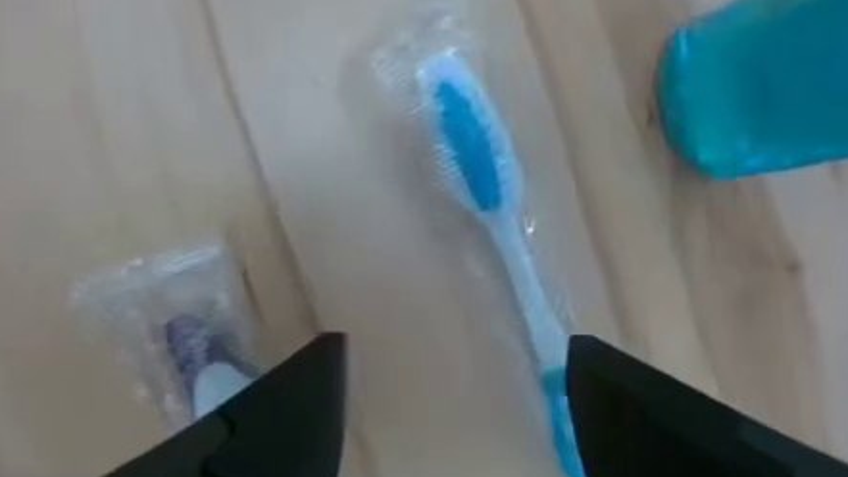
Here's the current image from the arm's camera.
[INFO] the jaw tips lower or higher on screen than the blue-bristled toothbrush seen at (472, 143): lower
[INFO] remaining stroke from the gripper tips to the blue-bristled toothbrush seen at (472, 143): 1.1 inches
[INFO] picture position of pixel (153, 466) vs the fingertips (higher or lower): lower
